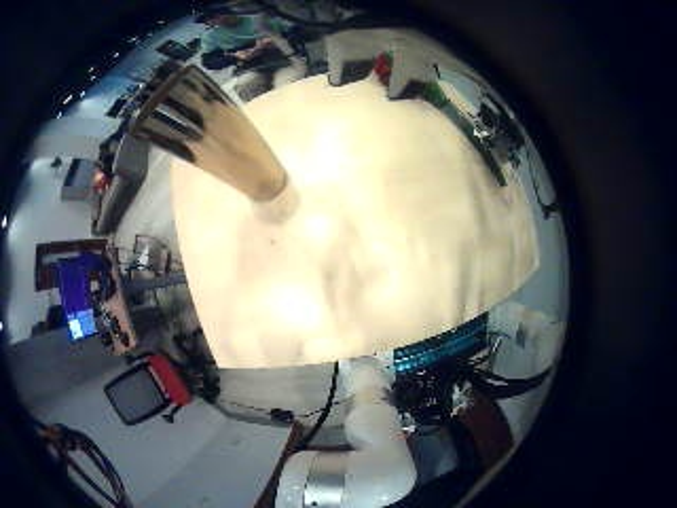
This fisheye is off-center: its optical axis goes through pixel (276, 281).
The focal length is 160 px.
Give the 3D distance separating pixel 231,238 and pixel 216,390.
1.775 meters.
For this image, determine the depth of pixel 216,390.
1.439 meters.
Not the pixel distance, the real one: how far is pixel 195,324 from pixel 307,197?
1.602 meters.
